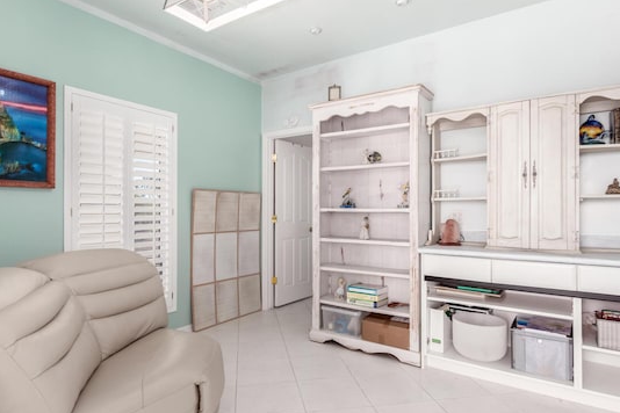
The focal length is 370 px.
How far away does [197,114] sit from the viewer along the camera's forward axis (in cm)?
373

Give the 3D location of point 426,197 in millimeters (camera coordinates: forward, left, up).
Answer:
(3115, -986, 75)

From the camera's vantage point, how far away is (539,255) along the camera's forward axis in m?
2.42

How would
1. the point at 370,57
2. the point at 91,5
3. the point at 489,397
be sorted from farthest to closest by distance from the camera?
1. the point at 370,57
2. the point at 91,5
3. the point at 489,397

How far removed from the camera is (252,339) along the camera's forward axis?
3.48m

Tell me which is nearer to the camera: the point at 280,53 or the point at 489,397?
the point at 489,397

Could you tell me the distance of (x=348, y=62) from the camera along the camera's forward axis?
380 cm

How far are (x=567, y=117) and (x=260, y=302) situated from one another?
349cm

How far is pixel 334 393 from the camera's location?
2.47 m

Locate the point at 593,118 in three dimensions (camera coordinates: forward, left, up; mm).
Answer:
(2574, -1998, 618)

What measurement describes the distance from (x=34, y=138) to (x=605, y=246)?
4045mm

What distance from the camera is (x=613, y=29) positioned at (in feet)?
8.47

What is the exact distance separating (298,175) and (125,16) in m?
2.60

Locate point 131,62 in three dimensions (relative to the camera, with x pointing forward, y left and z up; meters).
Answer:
(3.18, 1.53, 1.24)

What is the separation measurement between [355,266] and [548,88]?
2162 millimetres

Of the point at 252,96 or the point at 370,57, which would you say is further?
the point at 252,96

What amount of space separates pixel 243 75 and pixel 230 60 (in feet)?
1.10

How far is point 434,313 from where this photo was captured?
2861mm

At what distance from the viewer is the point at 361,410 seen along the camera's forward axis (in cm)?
226

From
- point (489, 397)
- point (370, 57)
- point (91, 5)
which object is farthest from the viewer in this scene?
point (370, 57)

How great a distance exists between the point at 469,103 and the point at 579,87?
2.49 ft

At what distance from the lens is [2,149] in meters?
2.42

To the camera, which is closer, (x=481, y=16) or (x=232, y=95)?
(x=481, y=16)
